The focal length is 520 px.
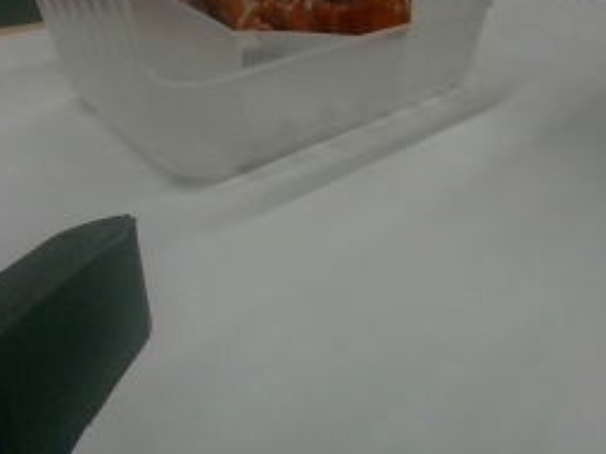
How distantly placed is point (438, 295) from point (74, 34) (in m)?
0.21

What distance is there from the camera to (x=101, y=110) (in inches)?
11.20

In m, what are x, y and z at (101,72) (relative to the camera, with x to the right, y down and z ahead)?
(-0.095, -0.073, 0.259)

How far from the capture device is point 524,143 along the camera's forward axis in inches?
11.12

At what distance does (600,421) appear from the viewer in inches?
5.65

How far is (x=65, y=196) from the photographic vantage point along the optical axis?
234mm

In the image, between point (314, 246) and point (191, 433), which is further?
point (314, 246)

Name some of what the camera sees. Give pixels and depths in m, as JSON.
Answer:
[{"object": "container", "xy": [262, 96], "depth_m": 0.225}]

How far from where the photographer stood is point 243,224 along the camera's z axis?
0.714ft

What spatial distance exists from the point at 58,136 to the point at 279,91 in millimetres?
124

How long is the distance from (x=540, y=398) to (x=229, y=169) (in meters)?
0.16

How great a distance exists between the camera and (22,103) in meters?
0.31

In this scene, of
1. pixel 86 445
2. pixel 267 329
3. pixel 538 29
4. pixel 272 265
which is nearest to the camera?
pixel 86 445

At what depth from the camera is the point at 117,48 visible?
23.1 cm

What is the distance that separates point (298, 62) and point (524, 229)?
0.402 feet

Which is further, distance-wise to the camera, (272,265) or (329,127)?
(329,127)

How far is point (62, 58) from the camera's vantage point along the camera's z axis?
11.81 inches

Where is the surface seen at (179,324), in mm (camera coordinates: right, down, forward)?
(-40, 32, 173)
